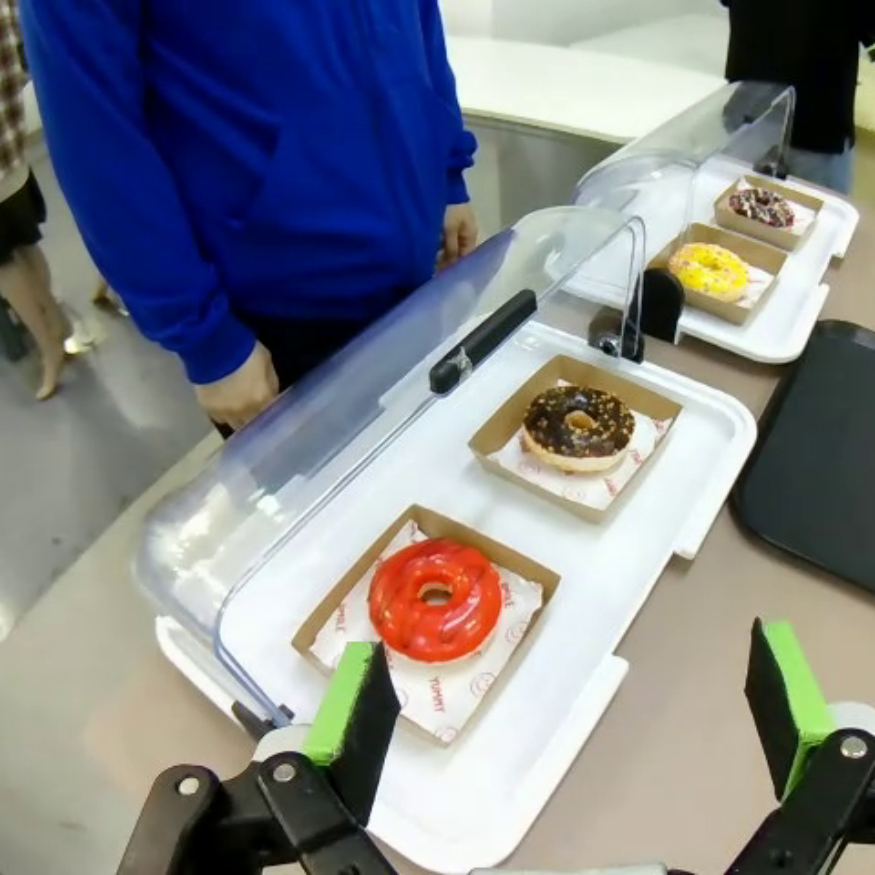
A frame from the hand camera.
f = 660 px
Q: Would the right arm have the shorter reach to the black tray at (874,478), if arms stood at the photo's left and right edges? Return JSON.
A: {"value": "yes"}
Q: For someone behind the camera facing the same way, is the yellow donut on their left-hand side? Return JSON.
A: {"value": "no"}
